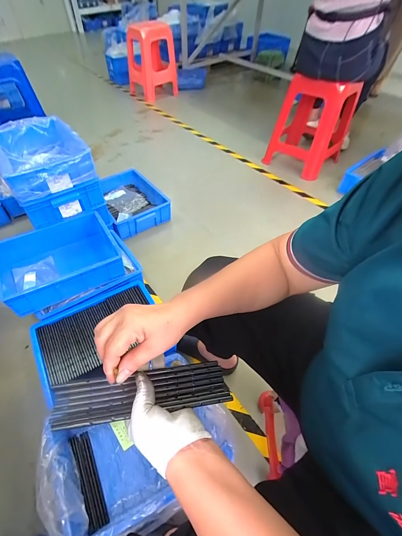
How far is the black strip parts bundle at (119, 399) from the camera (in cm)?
32.6
